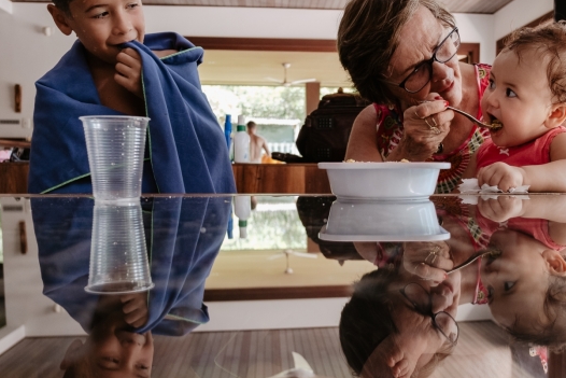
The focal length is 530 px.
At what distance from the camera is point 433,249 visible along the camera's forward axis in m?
0.33

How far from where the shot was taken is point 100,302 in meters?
0.21

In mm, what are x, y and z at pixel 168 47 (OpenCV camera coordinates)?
(-281, -347, 1338)

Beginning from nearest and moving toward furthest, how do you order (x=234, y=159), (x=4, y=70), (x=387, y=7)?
(x=387, y=7), (x=234, y=159), (x=4, y=70)

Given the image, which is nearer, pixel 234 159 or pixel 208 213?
pixel 208 213

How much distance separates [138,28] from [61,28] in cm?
17

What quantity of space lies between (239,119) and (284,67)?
6462mm

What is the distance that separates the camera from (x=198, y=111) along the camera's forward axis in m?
1.28

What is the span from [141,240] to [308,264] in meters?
0.13

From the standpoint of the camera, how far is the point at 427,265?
0.27 m

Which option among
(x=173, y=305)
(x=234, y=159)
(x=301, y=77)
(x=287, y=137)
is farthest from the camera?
(x=287, y=137)

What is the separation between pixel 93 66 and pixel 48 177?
265mm

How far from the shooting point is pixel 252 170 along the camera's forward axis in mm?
2157

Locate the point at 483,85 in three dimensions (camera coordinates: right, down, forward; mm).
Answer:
(535, -276, 1396)

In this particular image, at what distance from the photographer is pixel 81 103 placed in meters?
1.14

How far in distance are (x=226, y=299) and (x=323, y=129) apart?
2133 millimetres

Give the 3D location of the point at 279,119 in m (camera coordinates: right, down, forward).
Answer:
(-0.07, -1.50, 11.52)

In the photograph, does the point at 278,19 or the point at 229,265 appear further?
the point at 278,19

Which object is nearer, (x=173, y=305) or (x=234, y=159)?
(x=173, y=305)

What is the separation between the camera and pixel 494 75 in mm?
1228

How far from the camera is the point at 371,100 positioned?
4.61 feet

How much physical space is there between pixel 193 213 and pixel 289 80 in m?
9.62

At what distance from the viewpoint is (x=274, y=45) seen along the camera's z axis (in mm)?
6563
